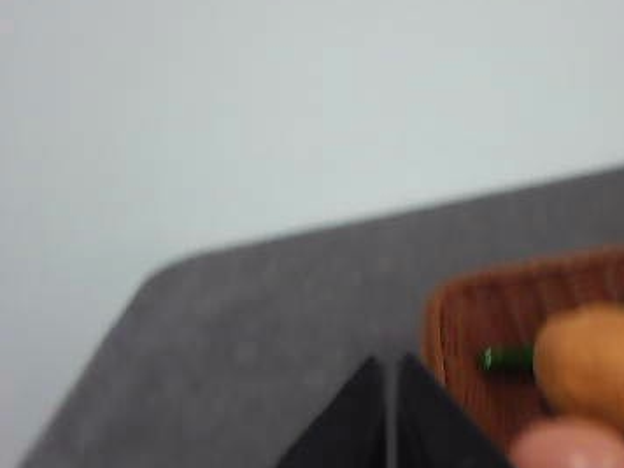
What depth would a depth sensor at the camera report for the surface at <97, 186>?
It's 31 in away.
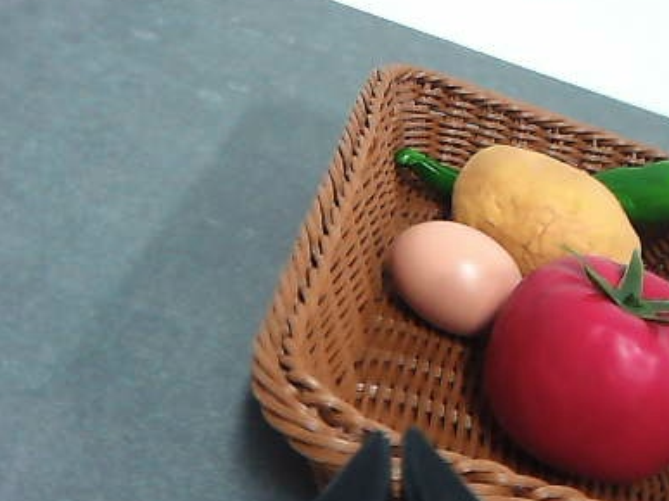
What depth would a depth sensor at the camera report for the surface at <422, 111>?
It's 17 in away.
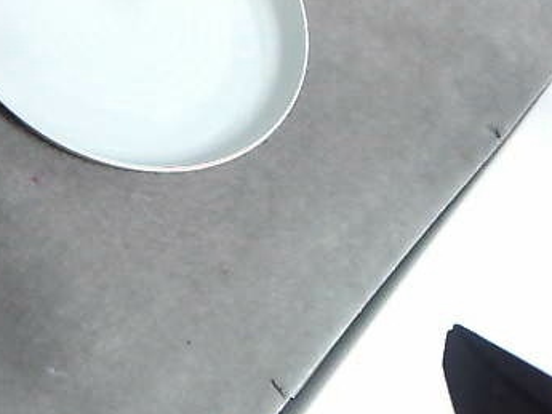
What depth would a depth sensor at the camera report for the surface at <21, 243>?
It's 12 in away.
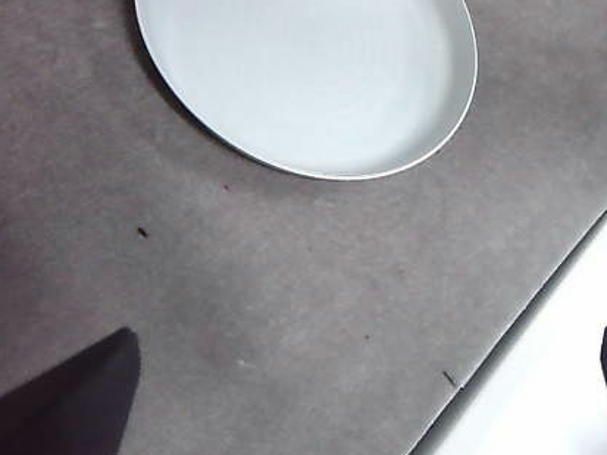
What depth would a depth sensor at the camera report for the surface at <210, 38>?
It's 13 in away.
